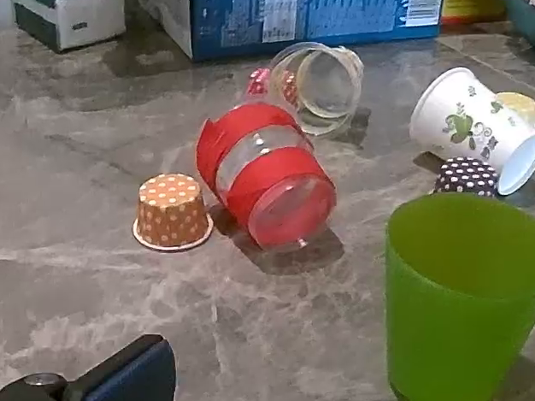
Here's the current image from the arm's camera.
Q1. If the camera may only move in a straight line, which of the white printed paper cup at (476, 130) or the green cup at (466, 304) is the longer trip to bump?
A1. The white printed paper cup

Q2. If the camera fired its flash, would the green cup at (466, 304) catch less of that light than the red banded cup at (266, 173)?
A2. No

Q3. Would a block dropped immediately to the image-left of the green cup at (466, 304) crowd the space between the green cup at (466, 304) and the orange dotted cup at (172, 210)?
A3. Yes

Q4. If a pointer moved straight across the picture from right to left, would it pass the green cup at (466, 304) before the orange dotted cup at (172, 210)?
A4. Yes

